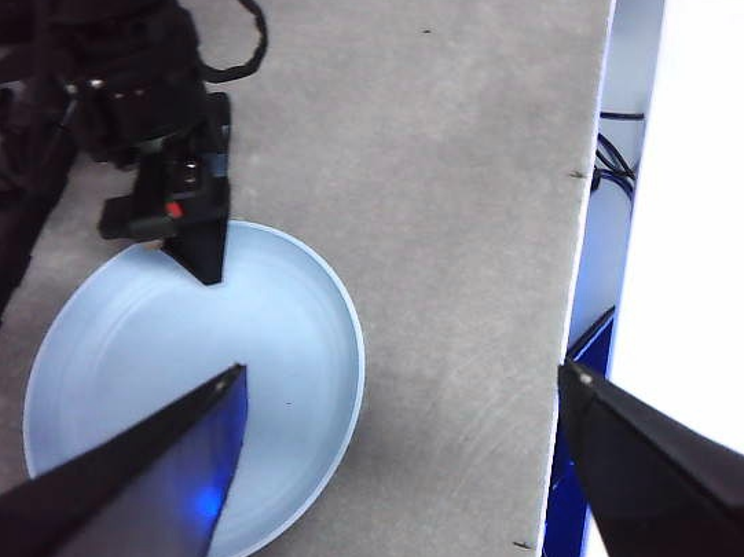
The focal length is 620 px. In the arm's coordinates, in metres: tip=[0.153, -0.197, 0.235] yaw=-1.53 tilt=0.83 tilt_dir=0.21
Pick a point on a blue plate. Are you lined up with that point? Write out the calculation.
Blue plate: at (140, 334)
Going straight down, the gripper lands at: (485, 488)
Gap right in the image ≈ -0.209 m
Gap up in the image ≈ 0.097 m
Image right, in the arm's axes = (cos(yaw), sin(yaw)) = (cos(-1.53), sin(-1.53)) = (0.041, -0.999)
Image up, in the arm's axes = (-sin(yaw), cos(yaw)) = (0.999, 0.041)
Move = gap right × image right + gap up × image up = -0.209 × (0.041, -0.999) + 0.097 × (0.999, 0.041) = (0.088, 0.213) m
Target = tip + move = (0.153, -0.197) + (0.088, 0.213) = (0.241, 0.016) m
Distance to move = √(0.088² + 0.213²) = 0.230 m
Lined up (within 0.02 m)? 0.230 ≥ 0.02, so no
